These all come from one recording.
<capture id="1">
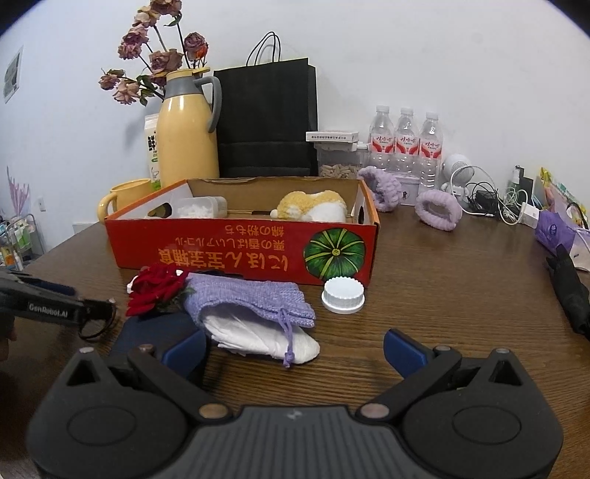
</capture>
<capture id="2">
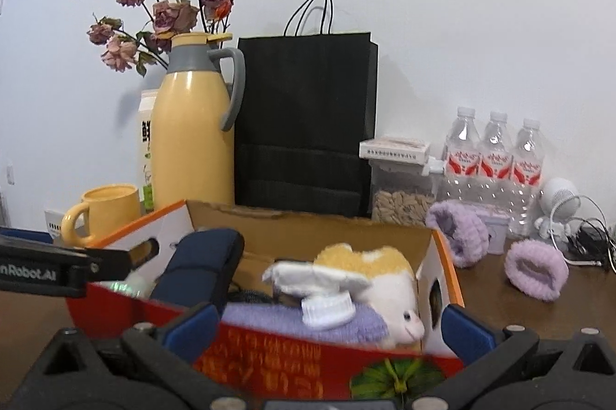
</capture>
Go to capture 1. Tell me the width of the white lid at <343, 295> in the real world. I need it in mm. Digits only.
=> 39
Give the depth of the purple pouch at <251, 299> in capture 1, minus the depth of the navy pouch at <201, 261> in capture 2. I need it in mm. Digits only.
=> -97
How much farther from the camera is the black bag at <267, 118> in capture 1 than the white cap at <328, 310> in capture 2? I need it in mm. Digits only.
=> 328
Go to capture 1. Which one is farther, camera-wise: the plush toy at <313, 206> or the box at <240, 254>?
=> plush toy
